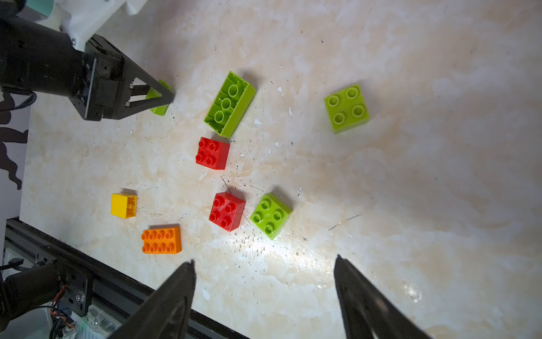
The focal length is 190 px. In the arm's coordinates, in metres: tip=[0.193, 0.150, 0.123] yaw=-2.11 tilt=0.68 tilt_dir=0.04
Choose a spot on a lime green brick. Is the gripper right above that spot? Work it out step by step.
Lime green brick: pixel (270, 215)
Spot straight below the gripper: (309, 225)
Gap right in the picture ≈ -0.037 m
Gap up in the picture ≈ 0.008 m
Picture right, in the arm's axes = (cos(yaw), sin(yaw)) = (cos(-2.11), sin(-2.11)) = (-0.513, -0.858)
Picture up, in the arm's axes = (-sin(yaw), cos(yaw)) = (0.858, -0.513)
Move = gap right * picture right + gap up * picture up = -0.037 * (-0.513, -0.858) + 0.008 * (0.858, -0.513) = (0.026, 0.028) m
New position = tip + move = (0.193, 0.150) + (0.026, 0.028) = (0.219, 0.178) m
Length of the move = sqrt(0.026^2 + 0.028^2) = 0.038 m
Lined up (within 0.02 m)? 0.038 >= 0.02, so no
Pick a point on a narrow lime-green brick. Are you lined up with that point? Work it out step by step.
Narrow lime-green brick: pixel (236, 93)
Spot straight below the gripper: (309, 225)
Gap right in the picture ≈ -0.082 m
Gap up in the picture ≈ 0.140 m
Picture right, in the arm's axes = (cos(yaw), sin(yaw)) = (cos(-2.11), sin(-2.11)) = (-0.513, -0.858)
Picture up, in the arm's axes = (-sin(yaw), cos(yaw)) = (0.858, -0.513)
Move = gap right * picture right + gap up * picture up = -0.082 * (-0.513, -0.858) + 0.140 * (0.858, -0.513) = (0.162, -0.001) m
New position = tip + move = (0.193, 0.150) + (0.162, -0.001) = (0.355, 0.149) m
Length of the move = sqrt(0.162^2 + (-0.001)^2) = 0.162 m
Lined up (within 0.02 m)? 0.162 >= 0.02, so no
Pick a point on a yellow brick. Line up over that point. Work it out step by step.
Yellow brick: pixel (123, 200)
Spot straight below the gripper: (309, 225)
Gap right in the picture ≈ -0.283 m
Gap up in the picture ≈ 0.011 m
Picture right, in the arm's axes = (cos(yaw), sin(yaw)) = (cos(-2.11), sin(-2.11)) = (-0.513, -0.858)
Picture up, in the arm's axes = (-sin(yaw), cos(yaw)) = (0.858, -0.513)
Move = gap right * picture right + gap up * picture up = -0.283 * (-0.513, -0.858) + 0.011 * (0.858, -0.513) = (0.155, 0.237) m
New position = tip + move = (0.193, 0.150) + (0.155, 0.237) = (0.348, 0.387) m
Length of the move = sqrt(0.155^2 + 0.237^2) = 0.283 m
Lined up already (within 0.02 m)? 0.283 >= 0.02, so no
